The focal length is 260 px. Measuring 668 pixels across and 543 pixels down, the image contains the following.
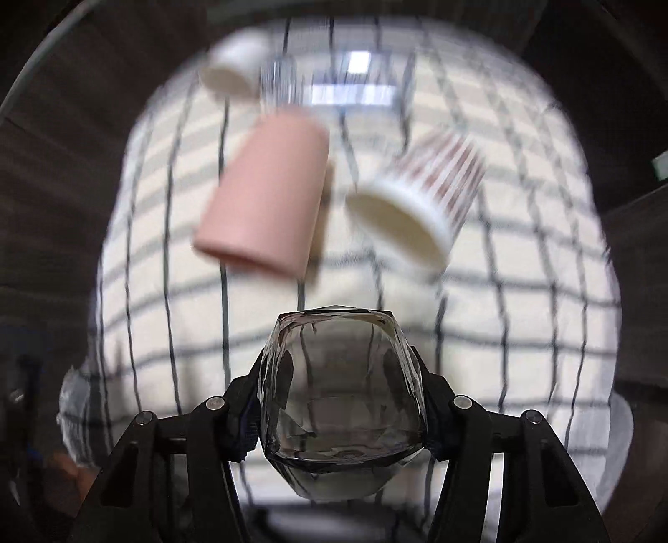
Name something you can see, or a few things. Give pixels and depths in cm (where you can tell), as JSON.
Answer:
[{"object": "striped paper cup", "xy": [422, 200], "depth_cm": 11.5}, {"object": "clear faceted glass cup", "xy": [342, 401]}, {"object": "pink cup", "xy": [267, 192], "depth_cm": 12.8}, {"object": "white cup", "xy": [234, 67]}, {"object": "checked cloth", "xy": [521, 259], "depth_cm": 17.3}]

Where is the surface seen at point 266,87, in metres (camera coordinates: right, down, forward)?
(-0.061, -0.171, 0.165)

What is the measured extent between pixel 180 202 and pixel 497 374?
31.6 cm

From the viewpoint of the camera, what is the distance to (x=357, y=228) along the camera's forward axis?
0.18 m

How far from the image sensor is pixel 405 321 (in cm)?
17.5

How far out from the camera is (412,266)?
174 millimetres

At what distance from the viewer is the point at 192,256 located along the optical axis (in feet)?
0.64

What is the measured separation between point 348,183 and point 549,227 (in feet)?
0.62

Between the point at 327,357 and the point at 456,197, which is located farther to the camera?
the point at 456,197

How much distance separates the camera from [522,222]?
17.7cm

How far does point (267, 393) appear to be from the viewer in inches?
3.14

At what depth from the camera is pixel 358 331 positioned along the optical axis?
3.67 inches

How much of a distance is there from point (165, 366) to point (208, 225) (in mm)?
148

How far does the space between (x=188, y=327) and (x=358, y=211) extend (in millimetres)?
163

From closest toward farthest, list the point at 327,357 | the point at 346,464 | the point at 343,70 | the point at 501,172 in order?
the point at 346,464, the point at 327,357, the point at 343,70, the point at 501,172

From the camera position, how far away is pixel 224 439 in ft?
0.21

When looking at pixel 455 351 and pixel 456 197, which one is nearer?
pixel 456 197

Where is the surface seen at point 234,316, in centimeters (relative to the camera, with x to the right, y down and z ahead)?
(-8.0, 2.2, 18.6)
